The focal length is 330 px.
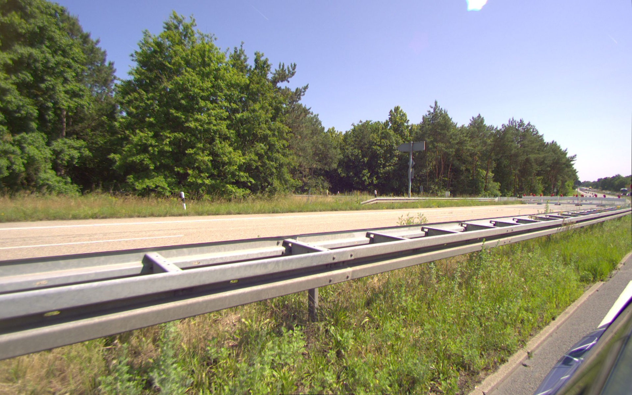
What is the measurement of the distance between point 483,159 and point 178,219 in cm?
5667

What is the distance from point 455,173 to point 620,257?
61468 mm

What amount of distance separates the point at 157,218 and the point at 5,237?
5510 millimetres

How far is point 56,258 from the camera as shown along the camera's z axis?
4.99 metres

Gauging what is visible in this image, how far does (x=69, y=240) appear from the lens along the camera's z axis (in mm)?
6631

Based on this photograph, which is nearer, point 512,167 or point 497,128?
point 497,128

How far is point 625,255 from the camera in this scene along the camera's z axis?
25.0 feet

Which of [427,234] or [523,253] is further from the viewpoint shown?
[523,253]

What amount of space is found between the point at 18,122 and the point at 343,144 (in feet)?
170

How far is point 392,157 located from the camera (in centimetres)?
5748

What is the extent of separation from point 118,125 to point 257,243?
16.8 meters

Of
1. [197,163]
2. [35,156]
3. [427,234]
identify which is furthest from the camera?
[197,163]

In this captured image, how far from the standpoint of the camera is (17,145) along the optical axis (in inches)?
598

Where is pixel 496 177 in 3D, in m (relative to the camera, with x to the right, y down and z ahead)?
(38.21, -3.17, 67.43)

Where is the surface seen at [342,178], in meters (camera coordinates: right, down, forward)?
(5.64, -2.56, 59.08)

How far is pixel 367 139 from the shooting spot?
57.3m

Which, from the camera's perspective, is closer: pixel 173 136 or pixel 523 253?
pixel 523 253

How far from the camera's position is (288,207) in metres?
17.5

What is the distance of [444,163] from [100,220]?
5700 centimetres

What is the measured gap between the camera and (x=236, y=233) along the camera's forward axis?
322 inches

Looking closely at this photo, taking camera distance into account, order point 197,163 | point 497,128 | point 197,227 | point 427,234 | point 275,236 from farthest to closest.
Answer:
1. point 497,128
2. point 197,163
3. point 197,227
4. point 275,236
5. point 427,234

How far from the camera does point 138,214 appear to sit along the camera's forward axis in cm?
1283

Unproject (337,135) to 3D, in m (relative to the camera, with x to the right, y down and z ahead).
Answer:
(4.94, -10.73, 62.99)
